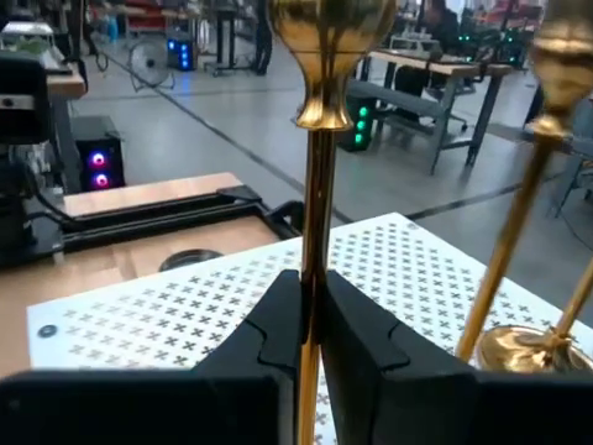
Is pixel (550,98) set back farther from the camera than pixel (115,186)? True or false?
False
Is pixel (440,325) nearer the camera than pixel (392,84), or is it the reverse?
pixel (440,325)
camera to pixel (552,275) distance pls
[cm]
227
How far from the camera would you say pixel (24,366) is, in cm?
38
